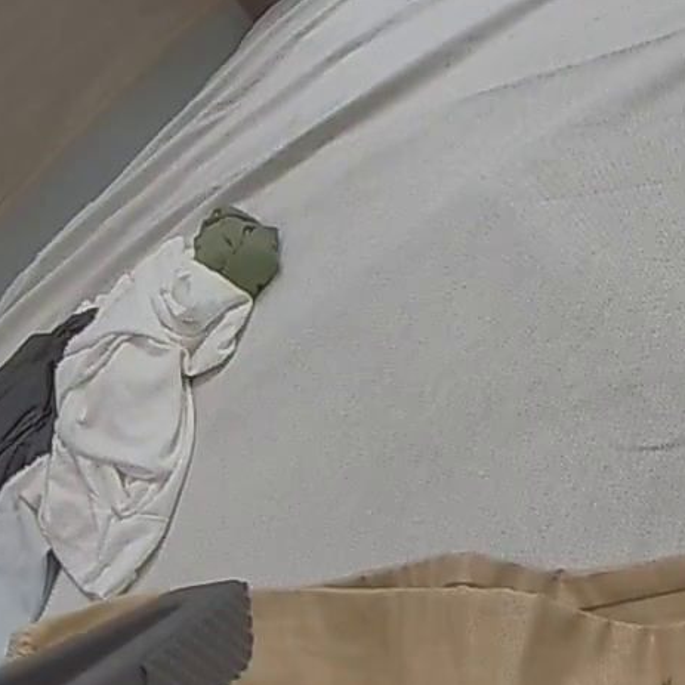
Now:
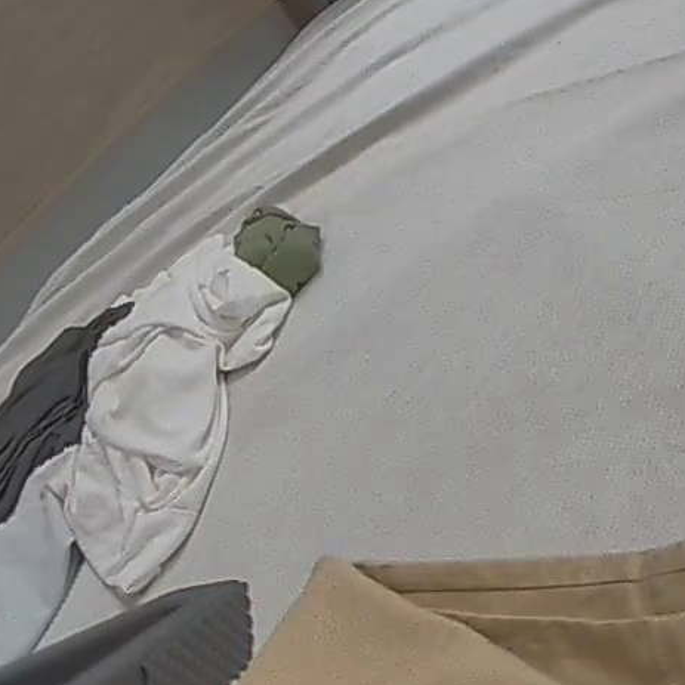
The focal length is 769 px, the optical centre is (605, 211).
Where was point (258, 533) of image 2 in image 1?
[226, 539]
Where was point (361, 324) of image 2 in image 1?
[320, 327]
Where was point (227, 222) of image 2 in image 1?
[185, 224]
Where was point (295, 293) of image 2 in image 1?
[255, 296]
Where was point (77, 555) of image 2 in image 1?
[54, 563]
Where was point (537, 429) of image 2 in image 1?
[492, 429]
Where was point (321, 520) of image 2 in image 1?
[289, 522]
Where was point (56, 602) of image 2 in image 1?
[36, 610]
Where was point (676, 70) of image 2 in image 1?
[624, 65]
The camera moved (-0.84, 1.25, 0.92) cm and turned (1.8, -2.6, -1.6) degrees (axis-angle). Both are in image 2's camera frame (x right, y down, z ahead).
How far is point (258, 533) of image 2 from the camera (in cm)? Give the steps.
In image 1: (226, 539)
Lens distortion: too large to triangulate
Depth ≈ 35.7 cm
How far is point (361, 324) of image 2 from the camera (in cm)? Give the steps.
In image 1: (320, 327)
Lens distortion: too large to triangulate
Depth ≈ 45.9 cm
